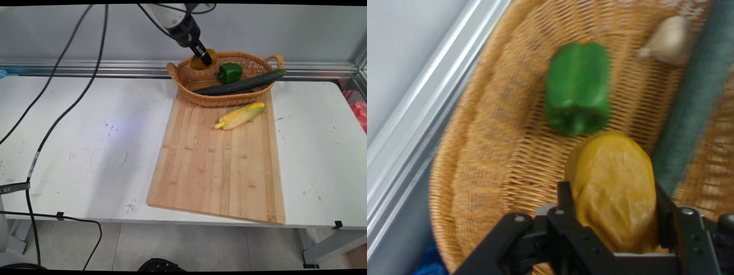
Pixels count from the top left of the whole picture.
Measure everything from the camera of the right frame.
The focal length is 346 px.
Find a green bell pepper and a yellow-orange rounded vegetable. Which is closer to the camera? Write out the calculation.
Green bell pepper: pixel (578, 87), depth: about 31.0 cm
Yellow-orange rounded vegetable: pixel (614, 187), depth: about 15.7 cm
Depths: 15.7 < 31.0
Answer: yellow-orange rounded vegetable
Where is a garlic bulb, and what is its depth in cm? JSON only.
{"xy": [666, 39], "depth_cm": 34.5}
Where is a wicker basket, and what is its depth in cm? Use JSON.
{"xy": [481, 171], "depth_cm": 34.5}
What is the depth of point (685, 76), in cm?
29.8
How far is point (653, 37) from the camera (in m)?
0.36
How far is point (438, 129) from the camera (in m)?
0.45
